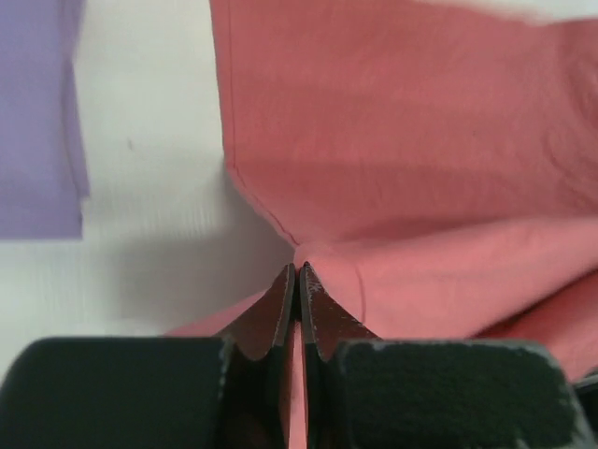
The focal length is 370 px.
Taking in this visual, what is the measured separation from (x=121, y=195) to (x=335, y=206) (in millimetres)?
191

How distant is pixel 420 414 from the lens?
0.031 meters

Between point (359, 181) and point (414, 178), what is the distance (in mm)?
65

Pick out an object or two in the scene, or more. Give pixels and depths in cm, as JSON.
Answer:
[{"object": "cloth", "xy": [420, 168], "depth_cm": 39.0}]

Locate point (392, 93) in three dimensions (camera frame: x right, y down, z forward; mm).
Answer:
(97, -147, 384)

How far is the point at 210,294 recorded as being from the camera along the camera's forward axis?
338 mm

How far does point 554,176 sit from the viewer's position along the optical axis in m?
0.453

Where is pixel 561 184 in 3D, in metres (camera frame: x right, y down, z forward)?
(0.324, -0.061, 0.453)

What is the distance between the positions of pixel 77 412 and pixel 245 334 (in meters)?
0.050

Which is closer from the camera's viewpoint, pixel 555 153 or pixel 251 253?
pixel 251 253

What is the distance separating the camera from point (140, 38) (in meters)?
0.321

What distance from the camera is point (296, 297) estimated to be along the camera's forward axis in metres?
0.111

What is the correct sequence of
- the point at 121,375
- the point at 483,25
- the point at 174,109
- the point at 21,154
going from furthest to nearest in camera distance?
the point at 483,25
the point at 174,109
the point at 21,154
the point at 121,375

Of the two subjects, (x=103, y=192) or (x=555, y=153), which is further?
(x=555, y=153)

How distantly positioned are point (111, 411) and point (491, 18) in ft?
1.749

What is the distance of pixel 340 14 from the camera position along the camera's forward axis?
366 millimetres

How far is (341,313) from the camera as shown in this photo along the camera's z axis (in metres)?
0.095

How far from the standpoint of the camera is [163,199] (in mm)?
327
